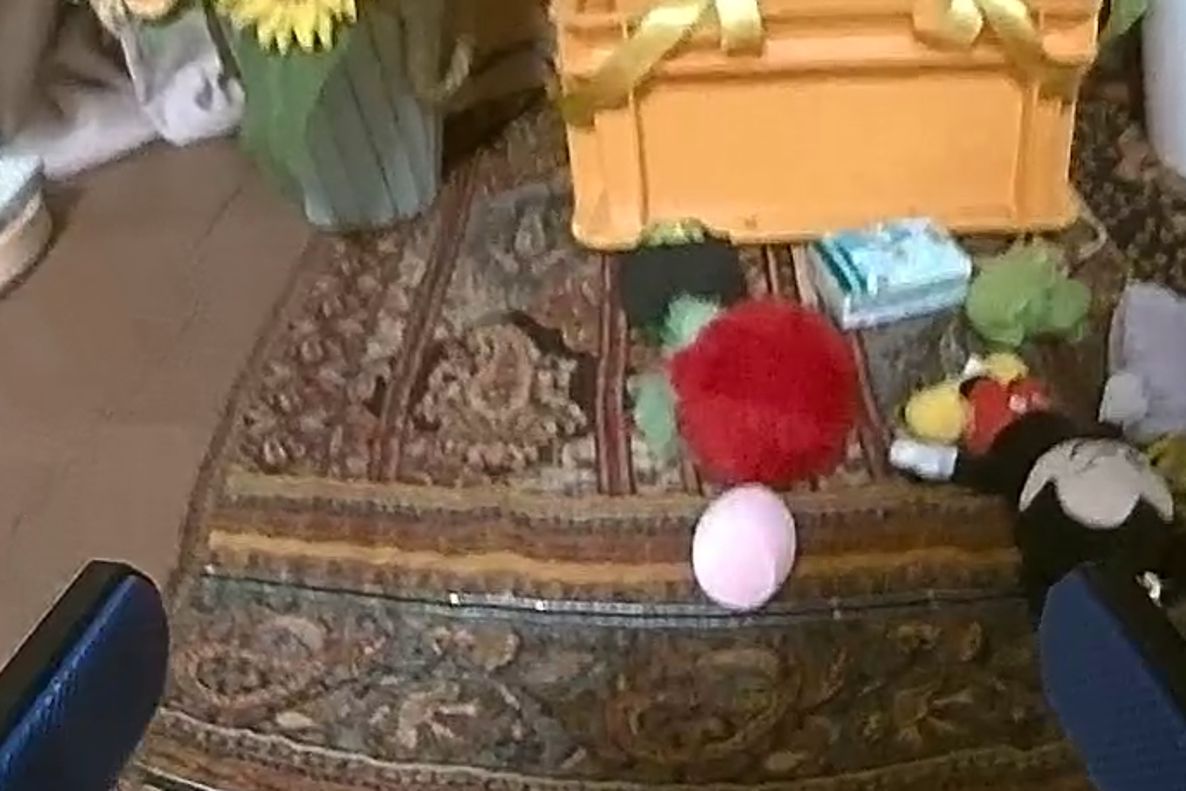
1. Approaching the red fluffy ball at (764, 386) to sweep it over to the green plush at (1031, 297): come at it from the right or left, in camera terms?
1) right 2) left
2
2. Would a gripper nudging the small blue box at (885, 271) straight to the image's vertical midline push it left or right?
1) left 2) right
1
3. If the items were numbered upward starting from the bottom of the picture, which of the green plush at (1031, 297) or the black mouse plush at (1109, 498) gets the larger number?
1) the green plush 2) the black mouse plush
1
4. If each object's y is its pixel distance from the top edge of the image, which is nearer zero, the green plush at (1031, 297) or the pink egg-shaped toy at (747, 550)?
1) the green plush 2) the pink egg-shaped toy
1
